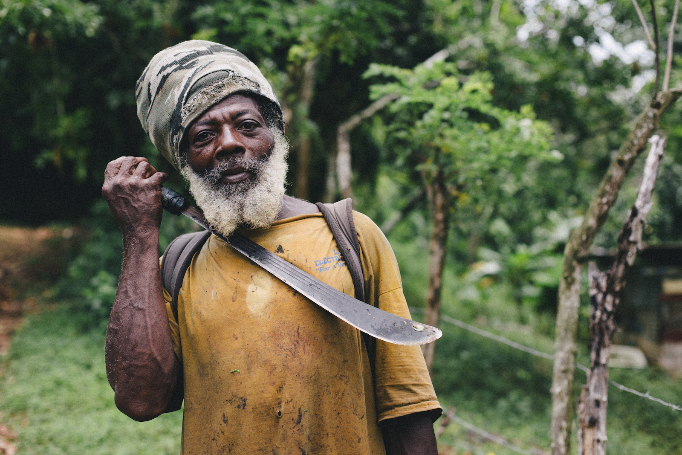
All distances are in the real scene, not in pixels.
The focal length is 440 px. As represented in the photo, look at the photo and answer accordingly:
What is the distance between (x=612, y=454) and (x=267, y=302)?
469cm

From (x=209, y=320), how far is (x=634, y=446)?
16.9 feet

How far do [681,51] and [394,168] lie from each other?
5729mm

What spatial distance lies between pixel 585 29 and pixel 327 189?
3.54 m

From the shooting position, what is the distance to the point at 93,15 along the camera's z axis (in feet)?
14.1

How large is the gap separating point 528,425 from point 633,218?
374 centimetres

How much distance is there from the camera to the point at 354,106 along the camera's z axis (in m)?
6.21

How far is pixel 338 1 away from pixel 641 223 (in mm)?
2878

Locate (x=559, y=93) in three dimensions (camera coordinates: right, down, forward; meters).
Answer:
(2.72, -1.66, 5.50)

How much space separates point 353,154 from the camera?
7.22 metres

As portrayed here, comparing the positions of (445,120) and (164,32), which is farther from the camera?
(164,32)

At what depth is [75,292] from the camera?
24.2 feet

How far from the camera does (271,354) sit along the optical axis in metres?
1.31

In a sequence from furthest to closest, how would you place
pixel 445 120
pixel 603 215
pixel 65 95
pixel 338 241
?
pixel 65 95, pixel 445 120, pixel 603 215, pixel 338 241

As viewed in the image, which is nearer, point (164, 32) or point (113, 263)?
point (164, 32)

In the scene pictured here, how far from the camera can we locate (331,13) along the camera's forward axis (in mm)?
3771

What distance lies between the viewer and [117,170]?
1444mm

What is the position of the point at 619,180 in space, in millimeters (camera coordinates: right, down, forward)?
(1523, -258, 2420)

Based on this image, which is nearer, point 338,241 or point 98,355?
point 338,241

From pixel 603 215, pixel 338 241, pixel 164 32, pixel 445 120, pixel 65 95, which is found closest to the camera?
pixel 338 241

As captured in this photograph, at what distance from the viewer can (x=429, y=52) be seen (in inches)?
239

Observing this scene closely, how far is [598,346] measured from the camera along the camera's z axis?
238 cm

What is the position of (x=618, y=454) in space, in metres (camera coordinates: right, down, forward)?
(2.76, 2.26, 4.41)
